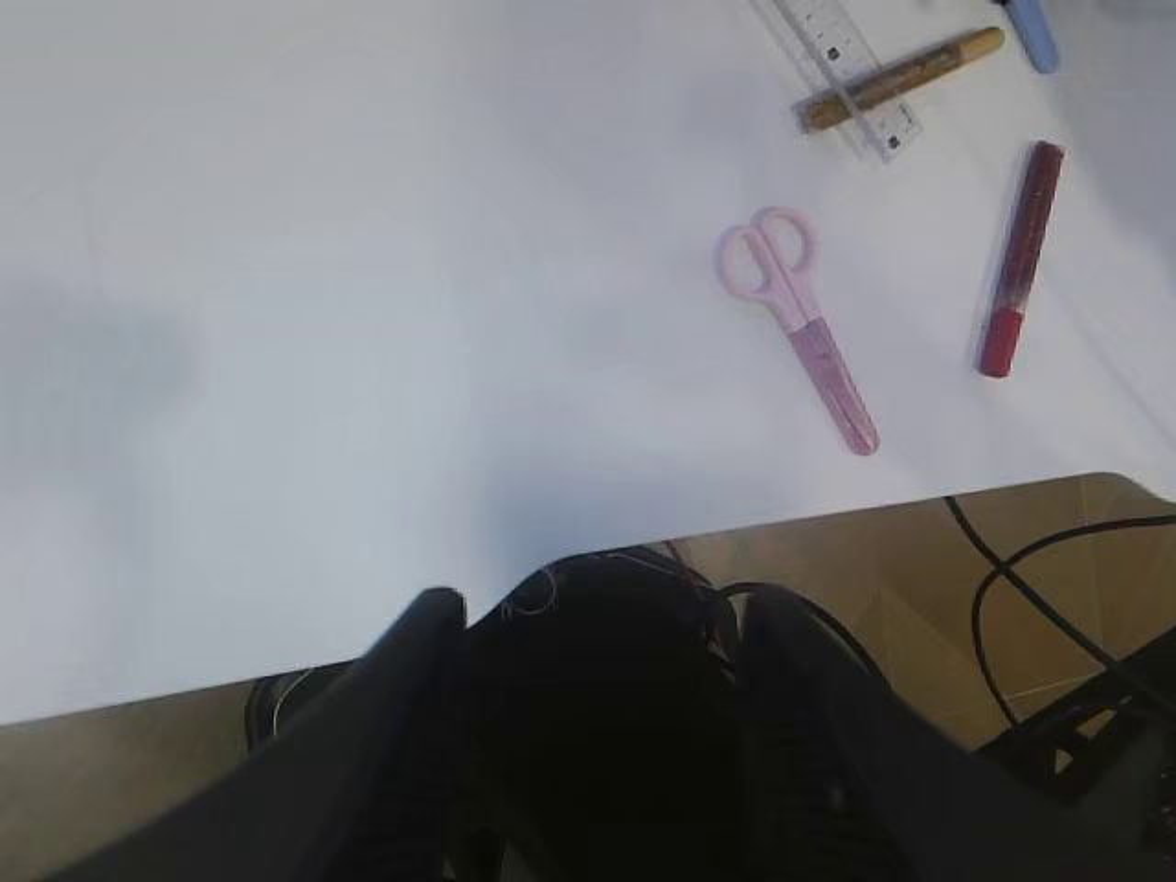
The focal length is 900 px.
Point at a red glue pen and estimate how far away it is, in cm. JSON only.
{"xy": [1020, 256], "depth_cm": 46.3}
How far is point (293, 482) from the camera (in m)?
0.338
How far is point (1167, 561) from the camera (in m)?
1.583
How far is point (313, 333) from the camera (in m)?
0.344
